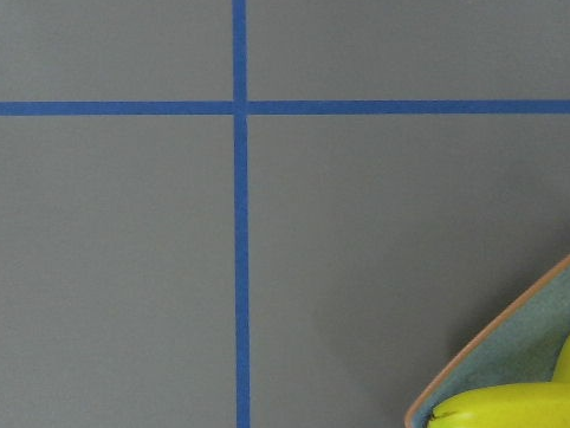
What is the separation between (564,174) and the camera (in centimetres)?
42.0

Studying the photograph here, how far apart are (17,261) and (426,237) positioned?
1.015 feet

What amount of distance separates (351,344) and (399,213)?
105mm

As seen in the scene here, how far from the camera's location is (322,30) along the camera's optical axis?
16.61 inches

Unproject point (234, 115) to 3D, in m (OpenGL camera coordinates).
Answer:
(-0.038, 0.075, -0.417)

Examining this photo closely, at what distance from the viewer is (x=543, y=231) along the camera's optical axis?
0.417 metres

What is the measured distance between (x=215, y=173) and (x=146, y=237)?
71 mm

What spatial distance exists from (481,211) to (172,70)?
25.7 cm

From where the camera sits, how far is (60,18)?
418mm

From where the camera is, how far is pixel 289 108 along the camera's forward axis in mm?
419

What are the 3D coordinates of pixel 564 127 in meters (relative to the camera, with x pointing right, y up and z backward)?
(0.211, 0.065, -0.422)

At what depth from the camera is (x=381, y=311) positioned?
1.351 feet

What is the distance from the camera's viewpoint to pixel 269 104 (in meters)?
0.418

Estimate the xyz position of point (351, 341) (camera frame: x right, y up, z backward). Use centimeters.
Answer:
(5.0, -9.6, -41.0)

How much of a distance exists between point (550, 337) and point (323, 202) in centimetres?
18.1

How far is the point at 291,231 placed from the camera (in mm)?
414

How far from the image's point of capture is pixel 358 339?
41.0 cm

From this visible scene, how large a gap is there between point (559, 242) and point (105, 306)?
1.130 feet
